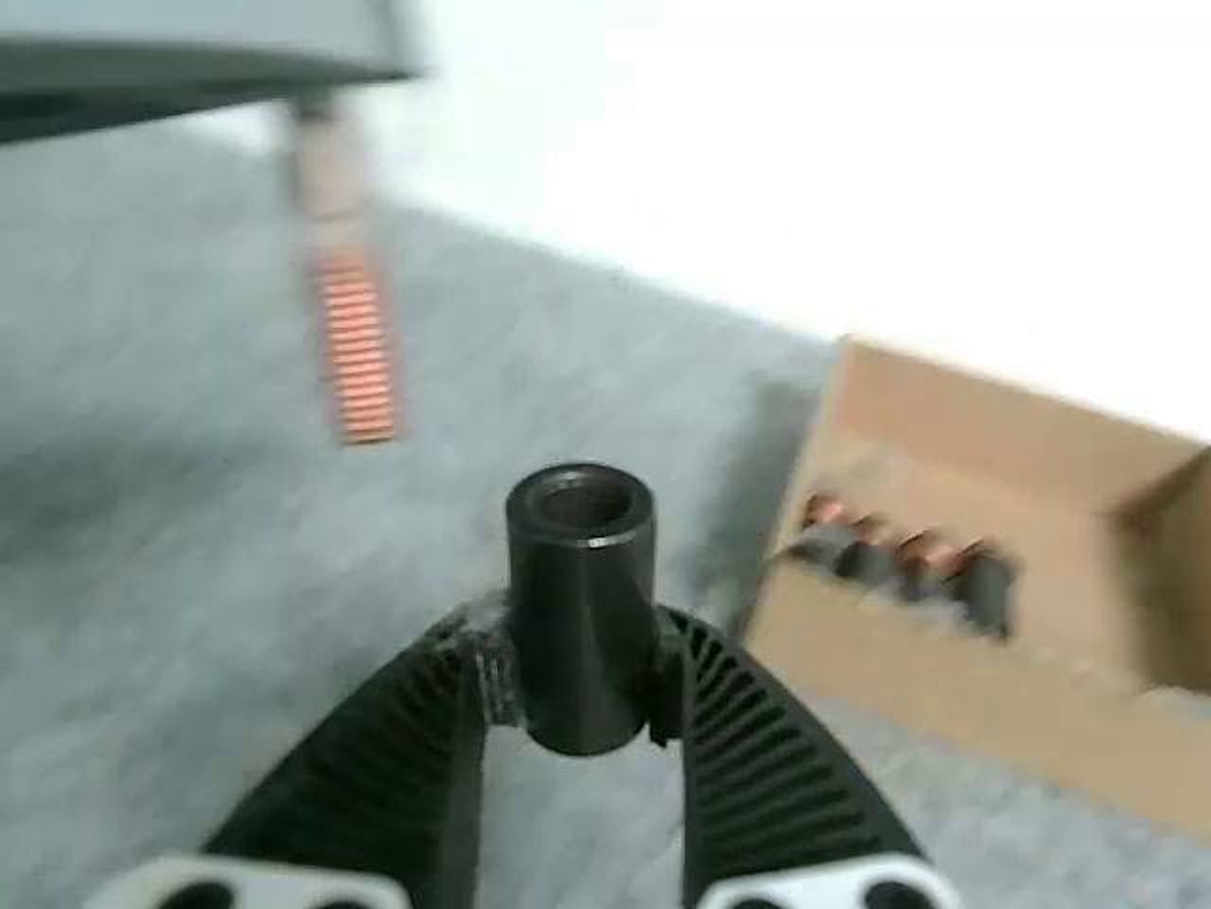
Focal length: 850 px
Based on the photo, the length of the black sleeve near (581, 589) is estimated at 0.040 m.
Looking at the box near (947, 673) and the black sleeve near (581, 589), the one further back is the box.
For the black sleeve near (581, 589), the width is 0.020 m.
